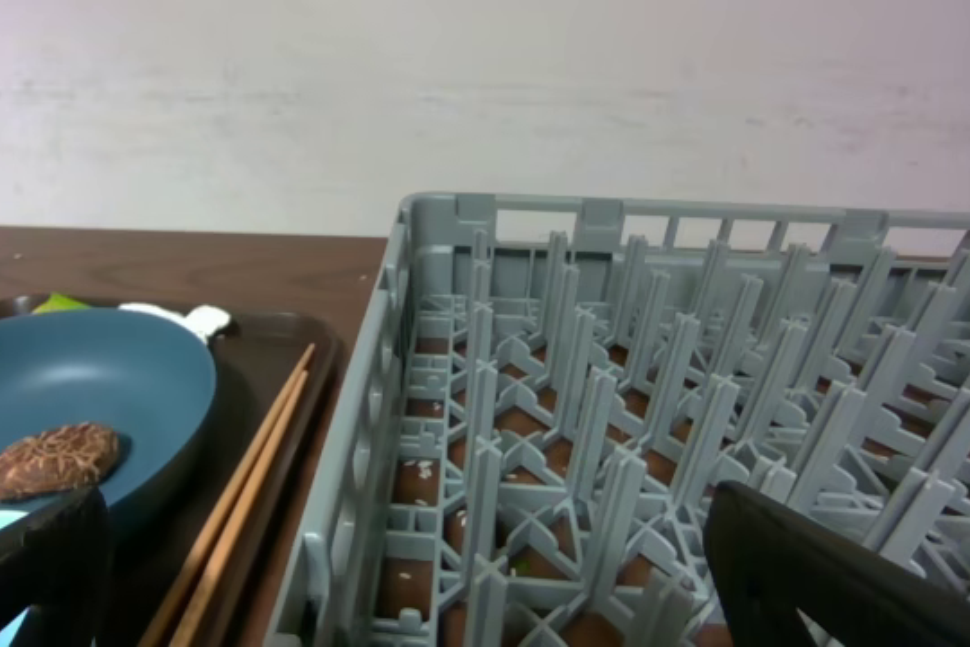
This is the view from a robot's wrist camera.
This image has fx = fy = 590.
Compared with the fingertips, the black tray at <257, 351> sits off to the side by 11.4cm left.
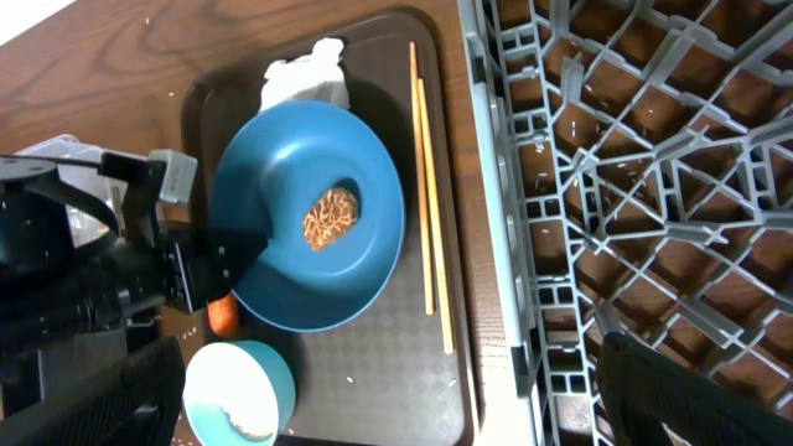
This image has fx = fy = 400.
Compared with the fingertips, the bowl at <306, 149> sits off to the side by 8.6cm left.
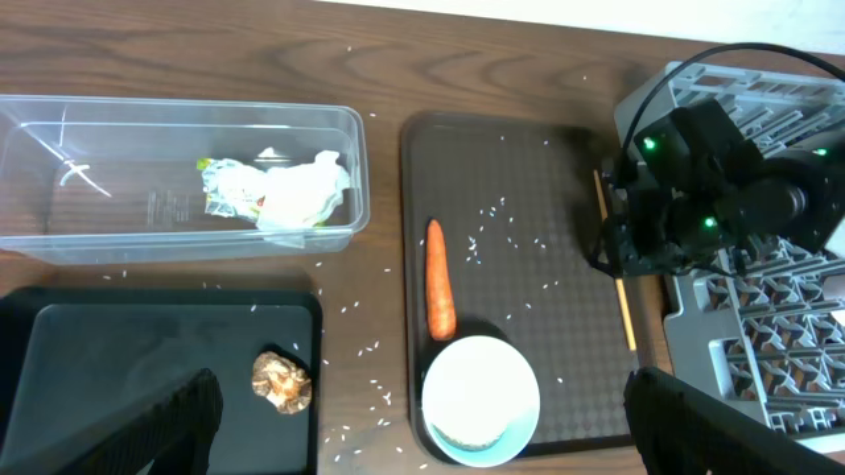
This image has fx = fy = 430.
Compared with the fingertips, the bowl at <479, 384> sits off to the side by 5.6cm right.
